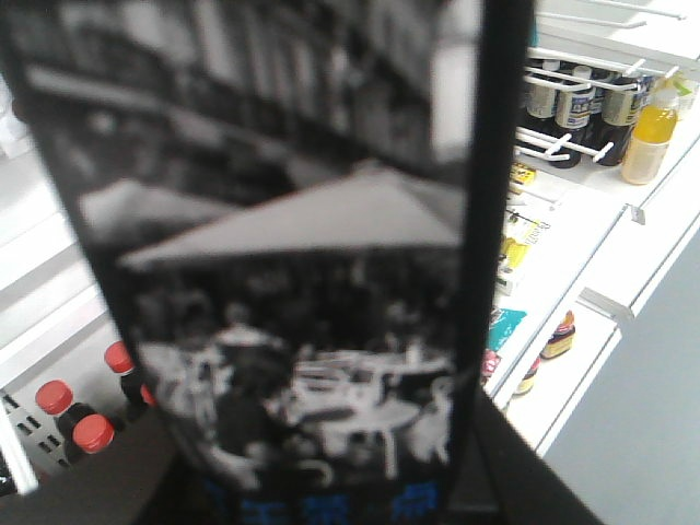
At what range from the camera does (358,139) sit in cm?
5.3

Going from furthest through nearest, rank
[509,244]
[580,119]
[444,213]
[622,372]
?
[622,372], [580,119], [509,244], [444,213]

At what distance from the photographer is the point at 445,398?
2.58 inches

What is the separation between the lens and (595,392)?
113.7 centimetres

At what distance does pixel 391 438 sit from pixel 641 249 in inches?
54.46

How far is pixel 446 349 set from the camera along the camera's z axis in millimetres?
63

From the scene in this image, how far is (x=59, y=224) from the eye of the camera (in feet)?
1.69

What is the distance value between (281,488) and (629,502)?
1.34 meters

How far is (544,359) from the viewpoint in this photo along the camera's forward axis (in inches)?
40.73

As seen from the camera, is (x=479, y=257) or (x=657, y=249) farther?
(x=657, y=249)

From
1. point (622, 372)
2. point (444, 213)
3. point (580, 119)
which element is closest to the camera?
point (444, 213)

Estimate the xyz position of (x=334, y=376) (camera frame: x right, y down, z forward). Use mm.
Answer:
(0, 15, 62)

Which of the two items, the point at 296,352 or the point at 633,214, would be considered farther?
the point at 633,214

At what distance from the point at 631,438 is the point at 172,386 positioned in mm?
1310

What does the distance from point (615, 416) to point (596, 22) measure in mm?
807

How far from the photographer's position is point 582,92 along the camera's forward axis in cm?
98.1

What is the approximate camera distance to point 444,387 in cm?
6.5

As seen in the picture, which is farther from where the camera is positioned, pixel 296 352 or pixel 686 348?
pixel 686 348

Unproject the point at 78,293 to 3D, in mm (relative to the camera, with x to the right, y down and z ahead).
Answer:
(-272, 53, 582)

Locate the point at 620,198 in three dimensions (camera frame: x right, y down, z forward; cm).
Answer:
(50.5, -8.0, 95.2)

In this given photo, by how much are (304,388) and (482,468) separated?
3.2 centimetres

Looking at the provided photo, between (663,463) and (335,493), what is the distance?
4.387 ft

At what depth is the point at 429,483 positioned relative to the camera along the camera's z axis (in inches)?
2.74
